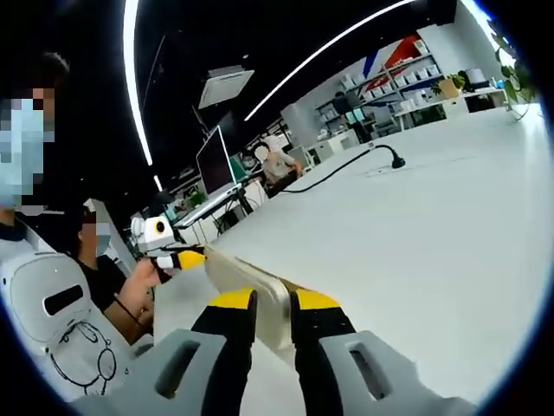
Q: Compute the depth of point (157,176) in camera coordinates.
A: 467 centimetres
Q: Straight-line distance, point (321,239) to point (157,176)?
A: 579 centimetres
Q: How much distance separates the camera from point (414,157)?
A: 35 centimetres
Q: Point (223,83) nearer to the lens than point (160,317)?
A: no
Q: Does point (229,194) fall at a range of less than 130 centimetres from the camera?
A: yes
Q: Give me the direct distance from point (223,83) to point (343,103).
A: 233 centimetres
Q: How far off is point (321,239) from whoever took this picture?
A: 28 centimetres
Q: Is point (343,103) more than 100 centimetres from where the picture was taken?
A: yes
